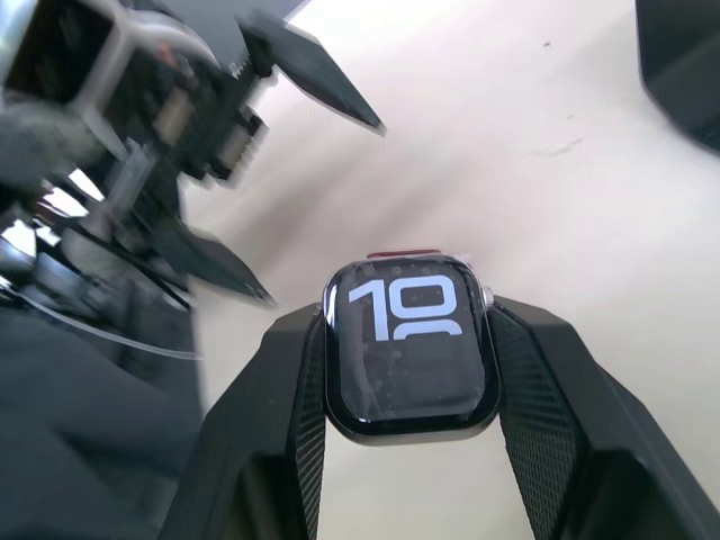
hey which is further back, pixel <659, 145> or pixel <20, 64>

Pixel <659, 145>.

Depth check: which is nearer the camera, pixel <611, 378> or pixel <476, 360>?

Pixel <611, 378>.

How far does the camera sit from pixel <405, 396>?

8.3 cm.

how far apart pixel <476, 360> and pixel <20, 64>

16.3 cm.

